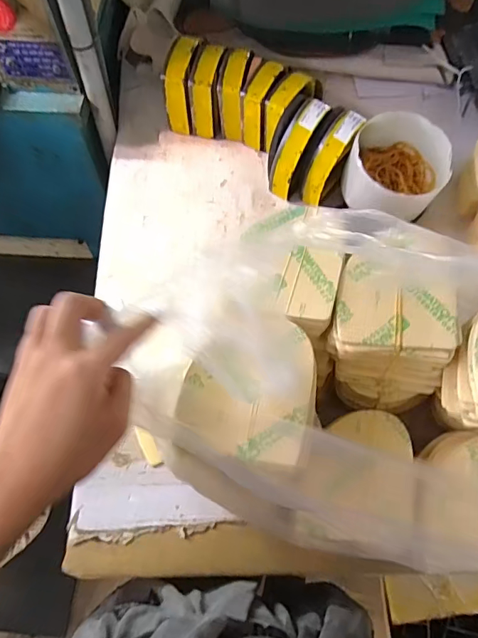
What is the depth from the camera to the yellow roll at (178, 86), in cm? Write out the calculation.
Edges: (183, 36), (173, 132)
Real size parallel to the image plane ~ 13.8 cm
Apparent size = sqrt((183 - 173)**2 + (132 - 36)**2) = 97 px
Focal length ~ 460 px
Distance from the camera = focal length * real size / apparent size = 460 * 13.8 / 97 = 65.4 cm
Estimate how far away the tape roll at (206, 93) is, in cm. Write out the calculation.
Edges: (210, 44), (199, 136)
Real size parallel to the image plane ~ 13.4 cm
Apparent size = sqrt((210 - 199)**2 + (136 - 44)**2) = 93 px
Distance from the camera = focal length * real size / apparent size = 460 * 13.4 / 93 = 66.3 cm
